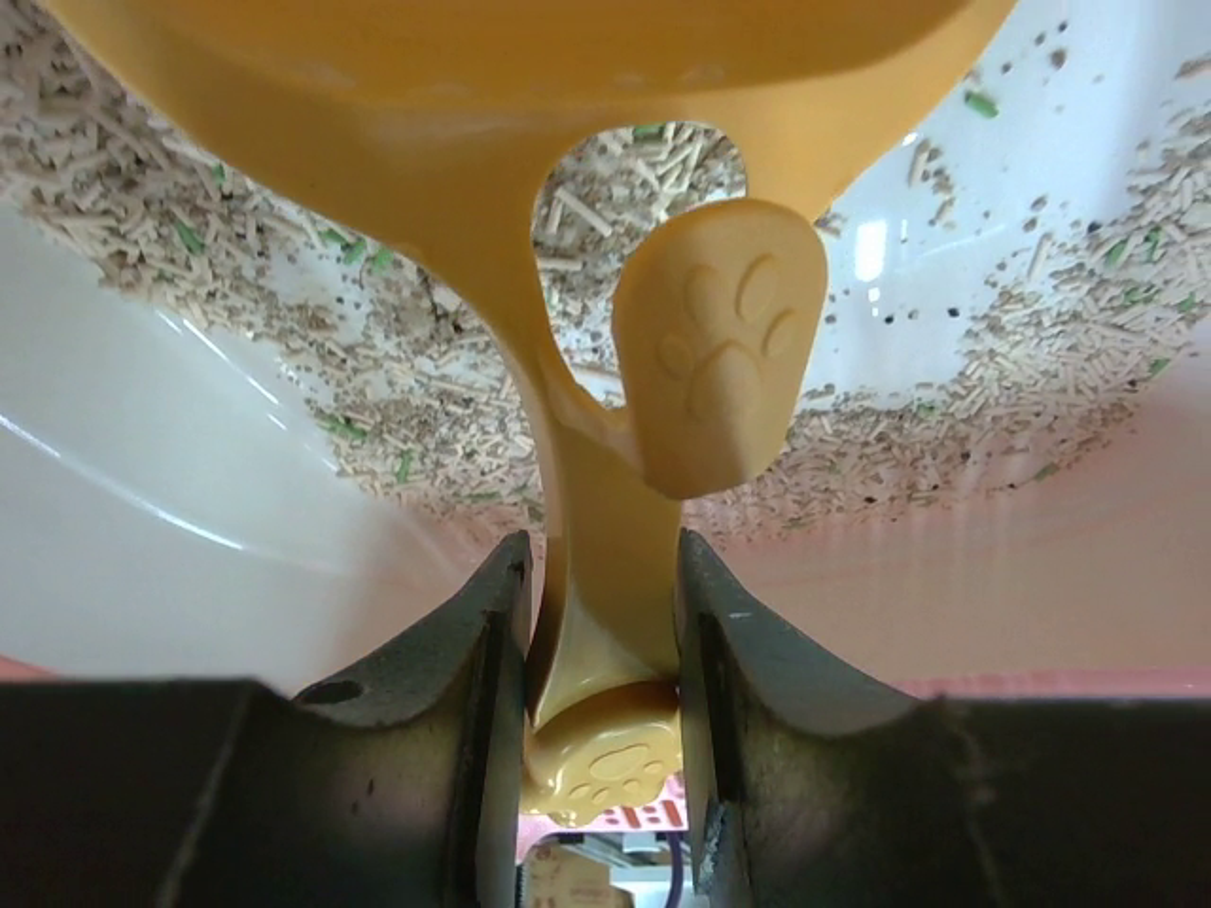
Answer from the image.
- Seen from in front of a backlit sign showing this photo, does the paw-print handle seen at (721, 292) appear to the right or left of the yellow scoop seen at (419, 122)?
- right
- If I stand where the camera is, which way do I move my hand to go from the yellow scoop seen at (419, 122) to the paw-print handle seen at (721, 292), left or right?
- right
